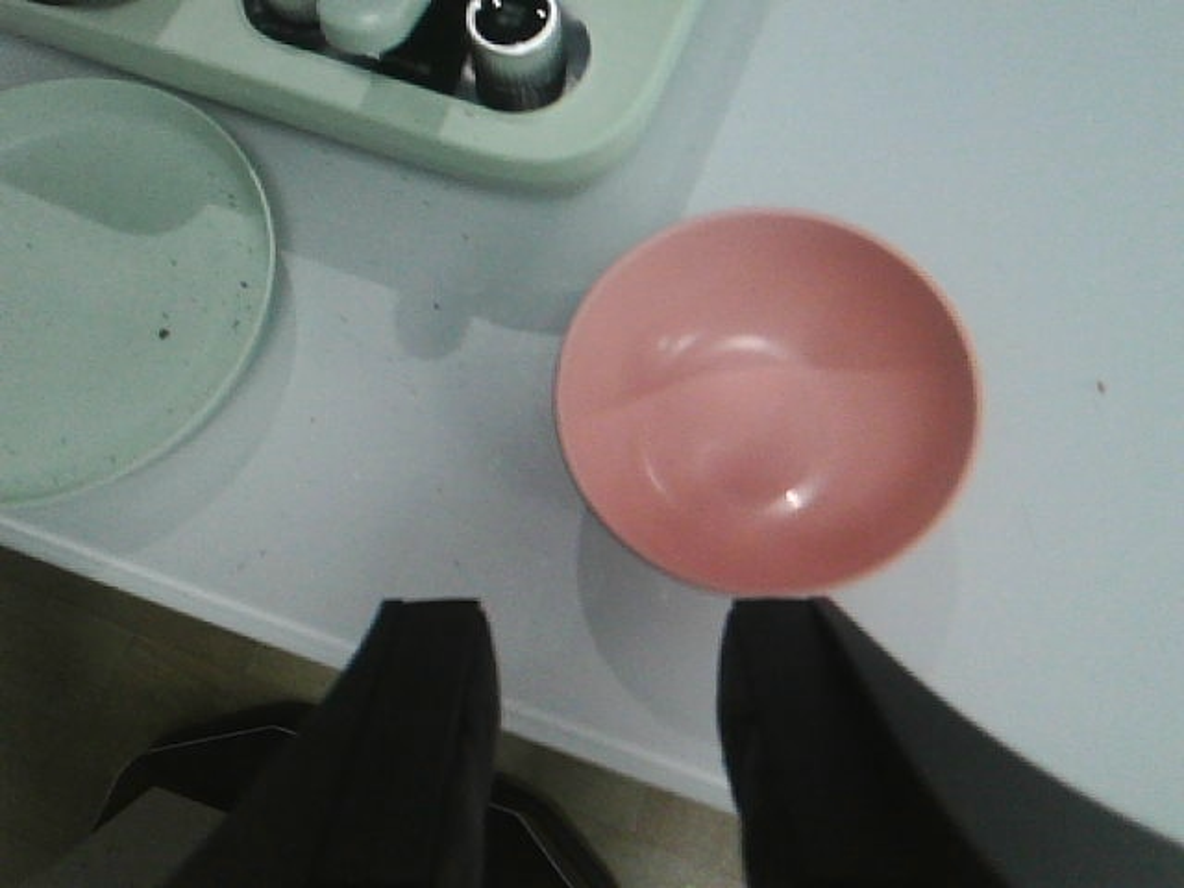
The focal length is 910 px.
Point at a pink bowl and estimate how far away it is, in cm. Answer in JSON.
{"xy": [766, 389], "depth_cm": 34.4}
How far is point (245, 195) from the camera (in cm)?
37.8
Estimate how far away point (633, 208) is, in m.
0.380
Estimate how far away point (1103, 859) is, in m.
0.065
